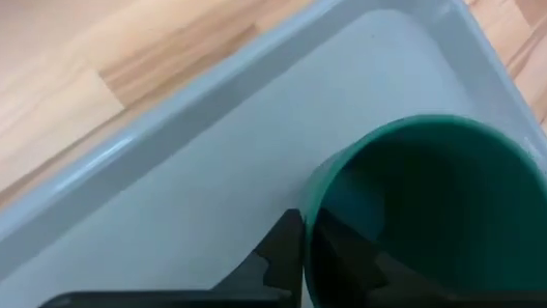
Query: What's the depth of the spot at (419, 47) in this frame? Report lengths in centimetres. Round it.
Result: 25cm
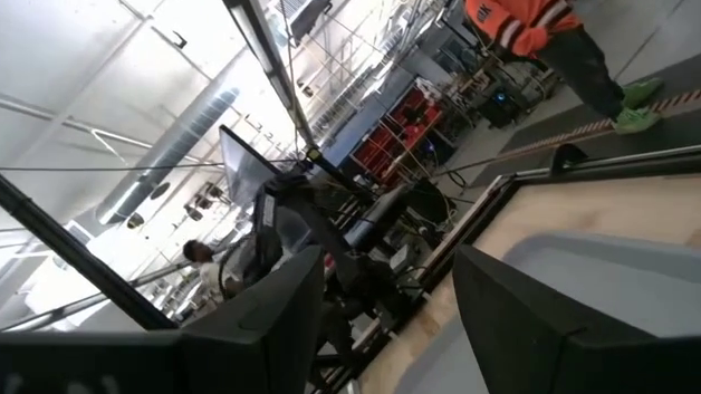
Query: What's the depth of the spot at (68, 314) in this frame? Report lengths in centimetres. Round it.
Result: 343cm
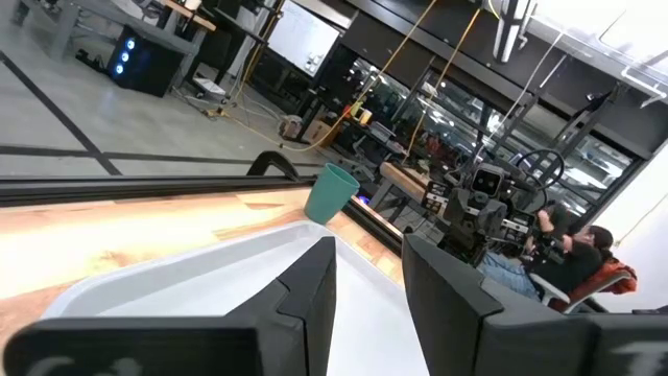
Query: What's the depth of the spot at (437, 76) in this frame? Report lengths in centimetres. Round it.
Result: 488cm
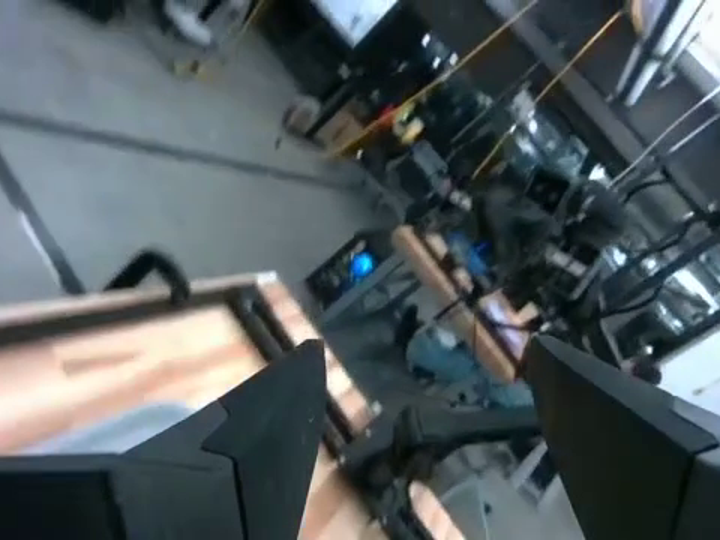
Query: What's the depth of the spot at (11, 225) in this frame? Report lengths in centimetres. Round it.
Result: 173cm
